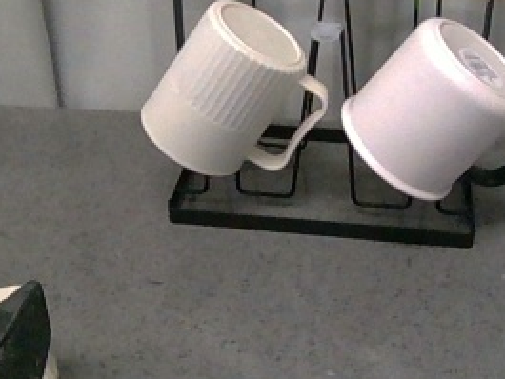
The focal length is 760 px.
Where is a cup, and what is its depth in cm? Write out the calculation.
Location: (233, 75)
Edge pixels: (193, 171), (286, 31)
Apparent size = sqrt((286 - 193)**2 + (171 - 31)**2) = 168 px
True size ~ 11.5 cm
Distance = focal length * true size / apparent size = 760 * 11.5 / 168 = 52.0 cm
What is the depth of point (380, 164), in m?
0.49
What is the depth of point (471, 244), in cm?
54.3
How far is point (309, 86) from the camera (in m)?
0.51
